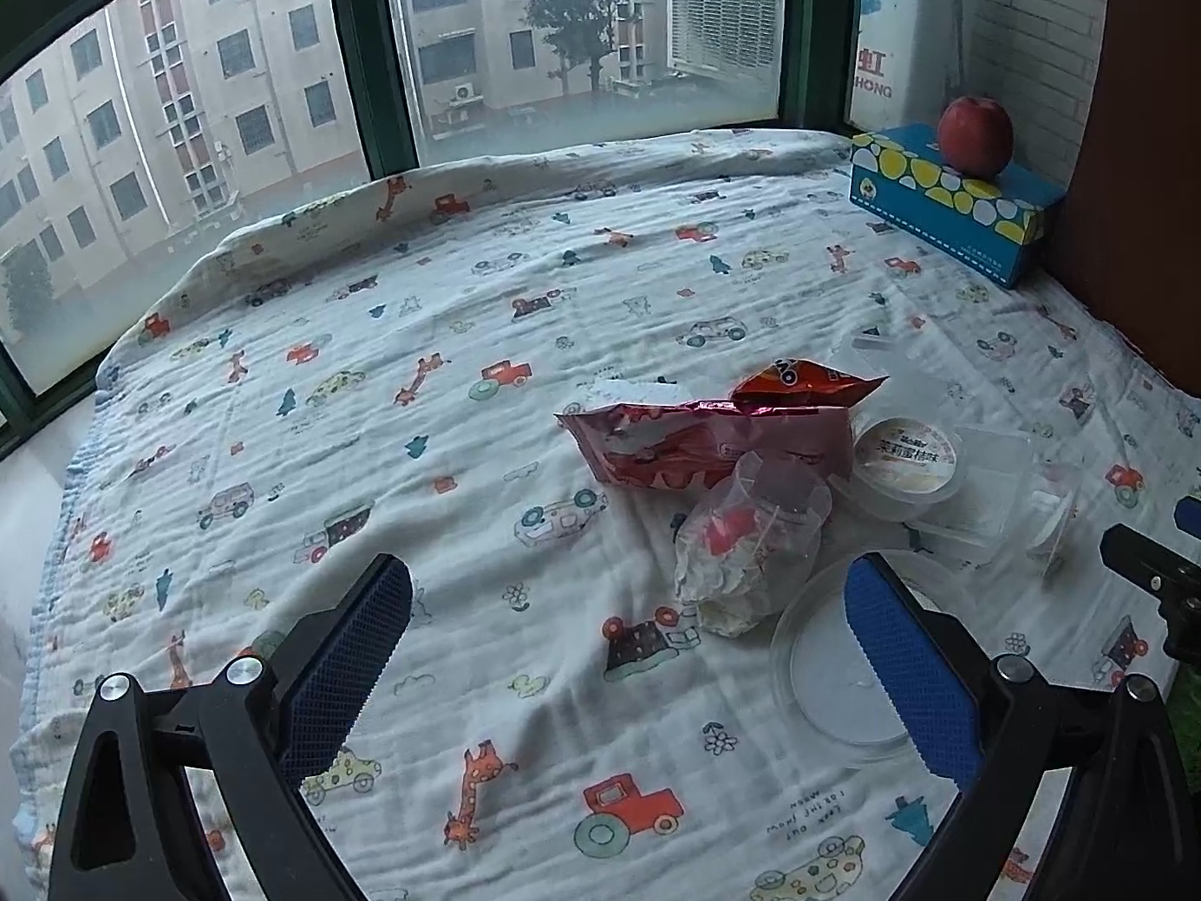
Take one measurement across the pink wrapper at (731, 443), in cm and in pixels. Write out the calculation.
Real size ≈ 12.6 cm
Edges: (580, 448), (851, 440)
Size in the image = √((851 − 580)² + (448 − 440)²) = 271 px
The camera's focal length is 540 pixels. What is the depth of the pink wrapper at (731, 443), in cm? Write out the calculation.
Distance from the camera = focal length × real size ÷ size in the image = 540 × 12.6 ÷ 271 = 25.1 cm
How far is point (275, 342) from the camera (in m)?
0.41
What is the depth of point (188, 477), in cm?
30.5
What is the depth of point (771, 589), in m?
0.21
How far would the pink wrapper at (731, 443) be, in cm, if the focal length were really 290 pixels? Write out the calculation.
Distance from the camera = focal length × real size ÷ size in the image = 290 × 12.6 ÷ 271 = 13.5 cm
